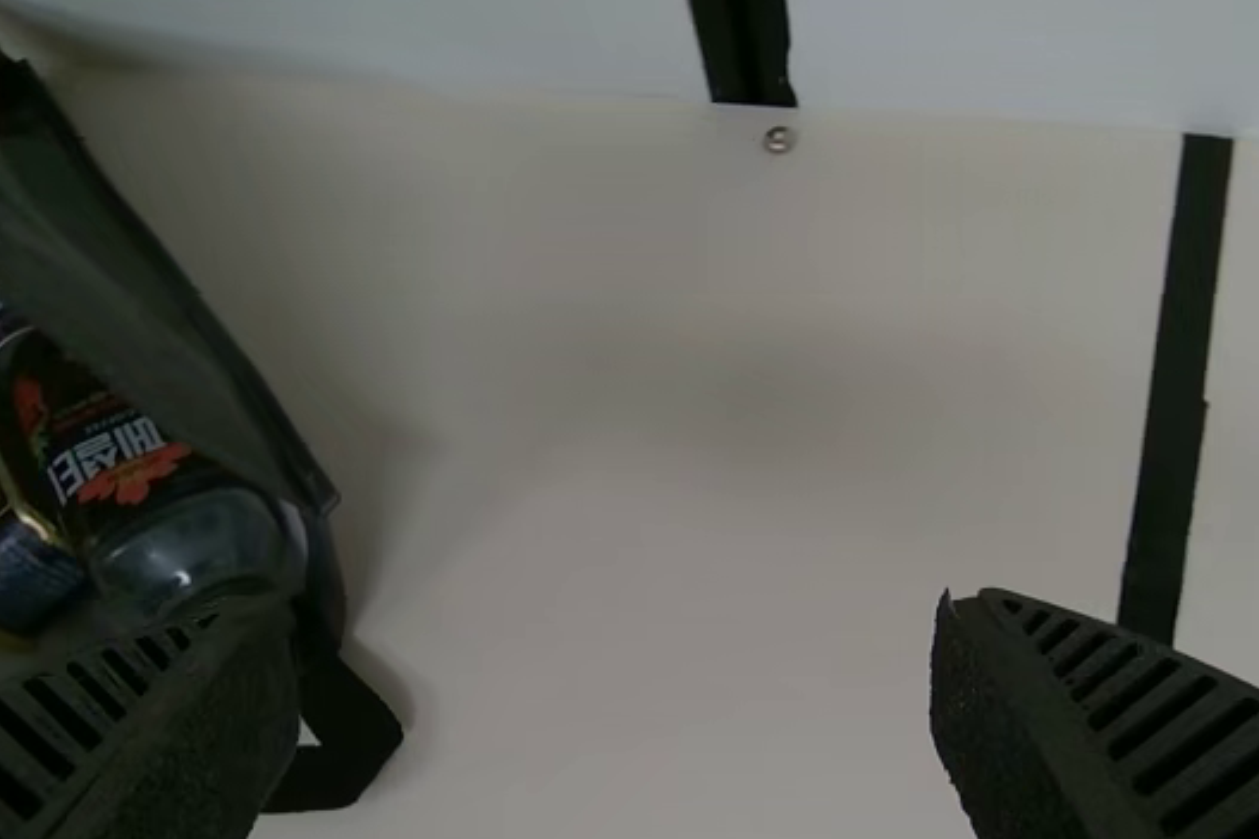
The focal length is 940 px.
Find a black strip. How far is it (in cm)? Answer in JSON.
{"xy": [751, 46], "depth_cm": 38.1}
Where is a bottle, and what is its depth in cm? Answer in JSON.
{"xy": [170, 536], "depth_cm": 32.6}
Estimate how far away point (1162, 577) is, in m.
0.315
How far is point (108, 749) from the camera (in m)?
0.083
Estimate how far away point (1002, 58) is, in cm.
35.4
